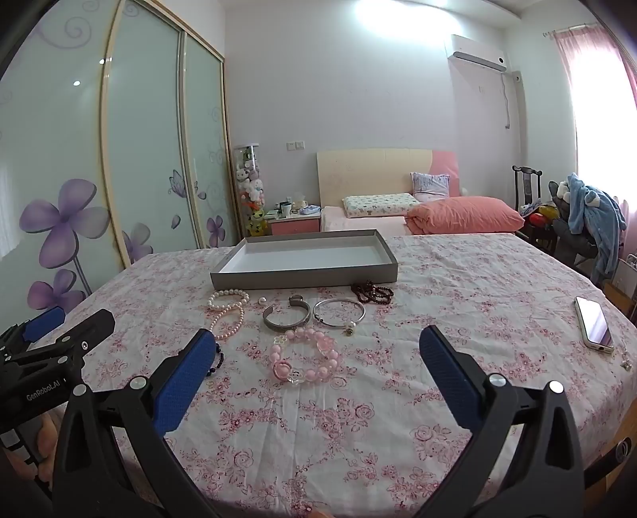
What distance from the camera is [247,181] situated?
2.175 metres

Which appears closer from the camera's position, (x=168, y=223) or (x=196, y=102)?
(x=168, y=223)

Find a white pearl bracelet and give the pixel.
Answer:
[227, 299]

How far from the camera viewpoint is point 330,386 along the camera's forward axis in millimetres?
219

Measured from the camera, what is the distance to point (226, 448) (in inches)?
5.96

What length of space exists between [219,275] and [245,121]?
232.1 cm

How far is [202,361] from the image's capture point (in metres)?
0.089

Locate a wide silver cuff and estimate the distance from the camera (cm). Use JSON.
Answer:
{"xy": [286, 318], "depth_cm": 33.5}

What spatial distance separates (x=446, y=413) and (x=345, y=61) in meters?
2.759

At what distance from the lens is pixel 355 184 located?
2.308 metres

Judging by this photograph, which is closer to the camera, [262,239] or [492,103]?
[262,239]

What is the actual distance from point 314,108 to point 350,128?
414 millimetres

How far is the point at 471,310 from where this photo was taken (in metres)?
0.295

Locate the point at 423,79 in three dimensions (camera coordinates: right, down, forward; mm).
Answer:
(1113, -1897, 1919)

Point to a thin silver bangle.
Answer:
[339, 314]

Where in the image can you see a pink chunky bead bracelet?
(305, 359)

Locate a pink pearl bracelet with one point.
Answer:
(228, 322)

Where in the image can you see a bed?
(372, 225)

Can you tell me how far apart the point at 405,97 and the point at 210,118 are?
1927mm

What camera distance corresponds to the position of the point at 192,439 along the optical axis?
0.155 m

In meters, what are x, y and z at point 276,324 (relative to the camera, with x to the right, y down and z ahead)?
(-0.054, 0.085, 0.306)

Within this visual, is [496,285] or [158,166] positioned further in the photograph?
[158,166]

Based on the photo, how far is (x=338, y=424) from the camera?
0.579 feet
